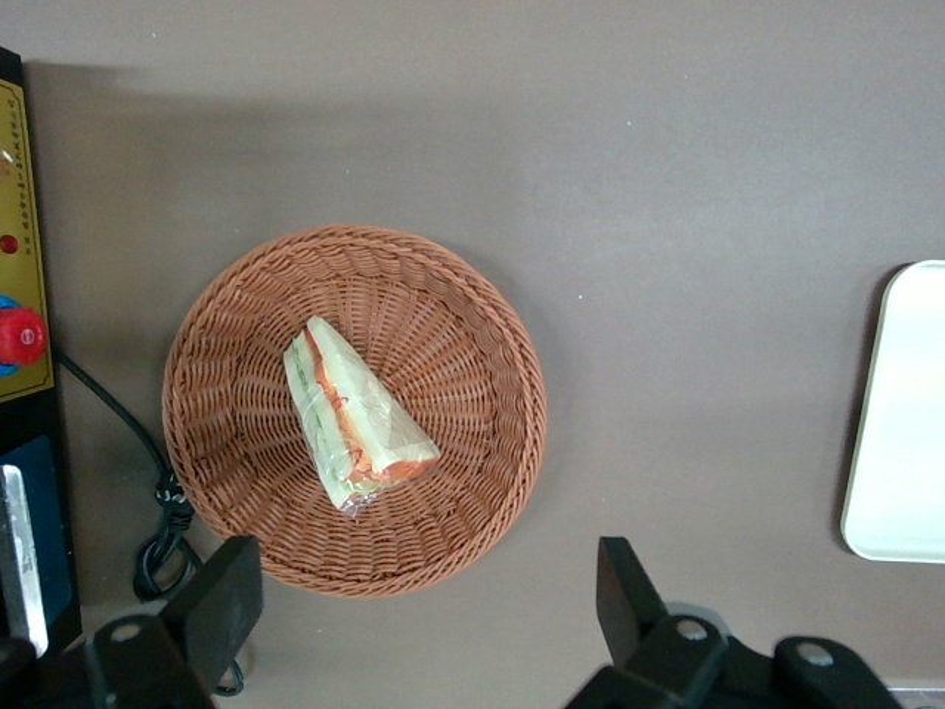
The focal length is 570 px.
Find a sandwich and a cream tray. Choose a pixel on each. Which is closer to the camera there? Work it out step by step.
Sandwich: pixel (355, 417), depth ≈ 38.7 cm
Cream tray: pixel (899, 421), depth ≈ 49.3 cm
Compare the depths: 38.7 < 49.3
Closer: sandwich
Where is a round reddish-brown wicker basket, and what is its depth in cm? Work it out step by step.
Pixel: (458, 318)
Edges: (204, 292), (510, 526)
Span in pixels = sqrt((510 - 204)^2 + (526 - 292)^2) = 385 px
Actual span ≈ 29.0 cm
Depth = focal length * actual span / span in pixels = 570 * 29.0 / 385 = 42.9 cm
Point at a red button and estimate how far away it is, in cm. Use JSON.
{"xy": [19, 337], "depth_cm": 41.3}
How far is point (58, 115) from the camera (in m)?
0.45
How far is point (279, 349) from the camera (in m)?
0.47
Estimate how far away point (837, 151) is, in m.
0.46
